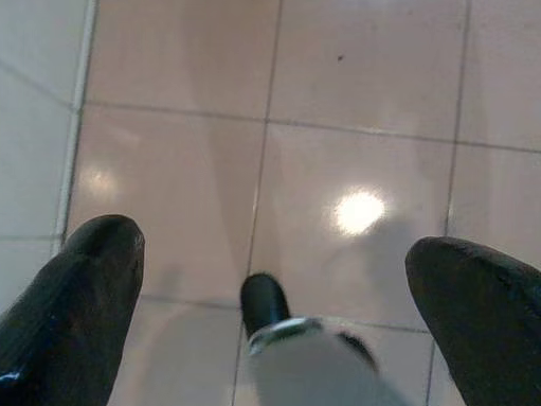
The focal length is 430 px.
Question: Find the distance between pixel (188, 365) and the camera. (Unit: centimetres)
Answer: 63.6 centimetres from the camera.

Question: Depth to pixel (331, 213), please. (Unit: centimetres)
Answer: Close to 64.9 centimetres.

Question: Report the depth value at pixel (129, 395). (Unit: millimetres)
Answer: About 634 millimetres.

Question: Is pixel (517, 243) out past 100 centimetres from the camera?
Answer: Nope

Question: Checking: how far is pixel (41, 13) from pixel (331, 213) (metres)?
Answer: 0.461 metres

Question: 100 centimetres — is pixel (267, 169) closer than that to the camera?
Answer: Yep

